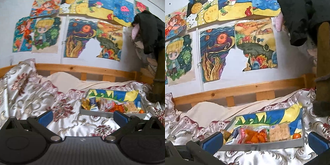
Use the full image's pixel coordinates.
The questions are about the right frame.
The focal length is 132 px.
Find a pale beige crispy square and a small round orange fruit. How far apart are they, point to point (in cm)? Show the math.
Pale beige crispy square: at (280, 132), depth ~ 46.2 cm
Small round orange fruit: at (297, 136), depth ~ 41.8 cm
Gap across the image ~ 5.3 cm
Depth gap = 46.2 - 41.8 = 4.4 cm
Distance = sqrt(gap across the image**2 + depth gap**2) = sqrt(5.3**2 + 4.4**2) = 6.9 cm
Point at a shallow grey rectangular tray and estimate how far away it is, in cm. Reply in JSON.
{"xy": [273, 145], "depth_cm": 42.1}
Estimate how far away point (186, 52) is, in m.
0.78
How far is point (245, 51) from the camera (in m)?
0.83
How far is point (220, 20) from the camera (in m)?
0.76
